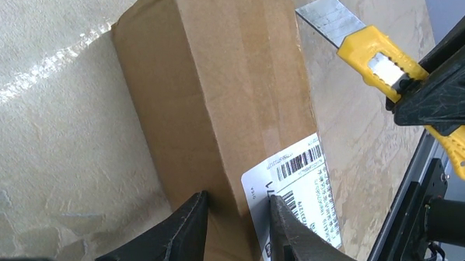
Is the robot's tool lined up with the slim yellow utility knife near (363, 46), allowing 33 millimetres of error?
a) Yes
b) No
b
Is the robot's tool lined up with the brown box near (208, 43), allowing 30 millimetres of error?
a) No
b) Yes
a
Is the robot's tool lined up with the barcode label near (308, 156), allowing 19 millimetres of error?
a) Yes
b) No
b
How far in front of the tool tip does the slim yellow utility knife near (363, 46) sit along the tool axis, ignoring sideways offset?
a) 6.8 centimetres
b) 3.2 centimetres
a
